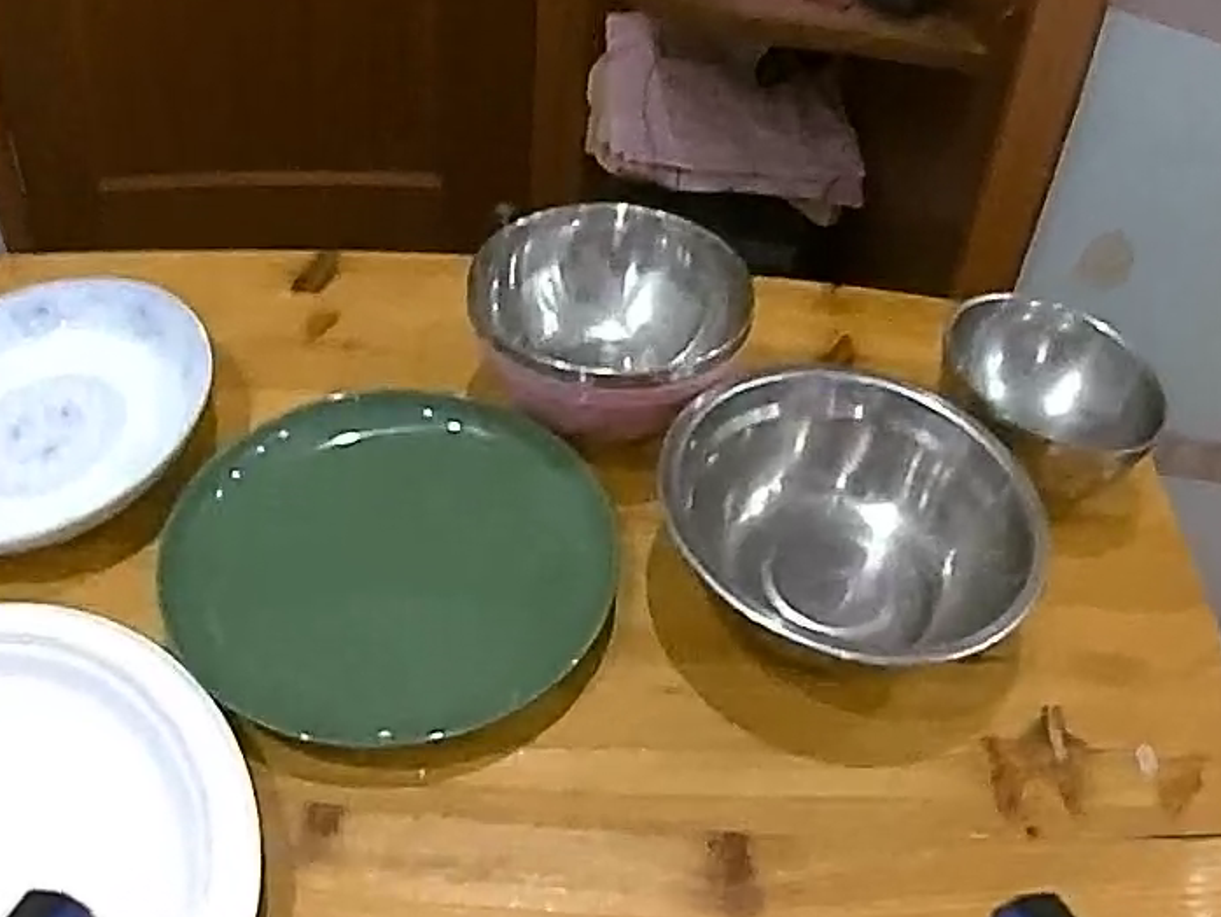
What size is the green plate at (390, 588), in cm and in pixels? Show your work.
Physical size: about 17.5 cm
Opposite edges: (158, 593), (618, 551)
Apparent size = sqrt((618 - 158)^2 + (593 - 551)^2) = 462 px
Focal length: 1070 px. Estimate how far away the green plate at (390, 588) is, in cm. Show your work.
Depth = focal length * physical size / apparent size = 1070 * 17.5 / 462 = 40.5 cm
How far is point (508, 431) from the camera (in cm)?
44.1
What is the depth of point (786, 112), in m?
1.063
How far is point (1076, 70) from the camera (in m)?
0.651
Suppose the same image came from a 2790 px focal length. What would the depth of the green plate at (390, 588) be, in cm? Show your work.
Depth = focal length * physical size / apparent size = 2790 * 17.5 / 462 = 105.7 cm
